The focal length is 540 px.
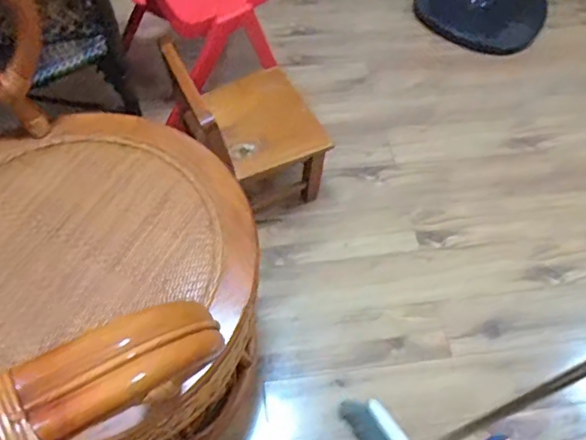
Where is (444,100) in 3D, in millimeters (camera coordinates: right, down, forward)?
(411, -322, 1473)

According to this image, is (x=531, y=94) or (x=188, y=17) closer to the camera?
(x=188, y=17)

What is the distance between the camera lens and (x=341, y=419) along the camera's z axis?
1.055 metres

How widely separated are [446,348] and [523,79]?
2.663 feet

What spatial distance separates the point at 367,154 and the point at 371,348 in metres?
0.494

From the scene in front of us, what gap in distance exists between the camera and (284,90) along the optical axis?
118.2 centimetres

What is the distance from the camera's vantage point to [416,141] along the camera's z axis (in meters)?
1.404

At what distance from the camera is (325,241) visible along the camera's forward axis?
126.9 centimetres

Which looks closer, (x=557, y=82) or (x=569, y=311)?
(x=569, y=311)

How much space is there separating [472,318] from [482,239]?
0.654ft

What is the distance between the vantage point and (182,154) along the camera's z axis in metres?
0.838

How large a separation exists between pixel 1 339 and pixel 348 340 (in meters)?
0.672

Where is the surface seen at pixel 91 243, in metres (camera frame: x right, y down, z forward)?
(-0.277, 0.032, 0.744)

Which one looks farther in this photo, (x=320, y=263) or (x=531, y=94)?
(x=531, y=94)

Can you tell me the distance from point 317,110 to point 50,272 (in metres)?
0.871

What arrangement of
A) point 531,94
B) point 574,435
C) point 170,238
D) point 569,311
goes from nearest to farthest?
point 170,238
point 574,435
point 569,311
point 531,94

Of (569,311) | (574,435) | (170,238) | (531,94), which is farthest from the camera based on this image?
(531,94)

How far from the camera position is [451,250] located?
1.243 metres

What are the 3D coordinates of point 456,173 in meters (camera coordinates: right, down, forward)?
(0.411, -0.118, 1.364)

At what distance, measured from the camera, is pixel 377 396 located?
1.086m

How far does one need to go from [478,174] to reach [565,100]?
356 millimetres

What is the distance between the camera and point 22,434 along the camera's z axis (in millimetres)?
311

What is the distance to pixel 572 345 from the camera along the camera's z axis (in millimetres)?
1165
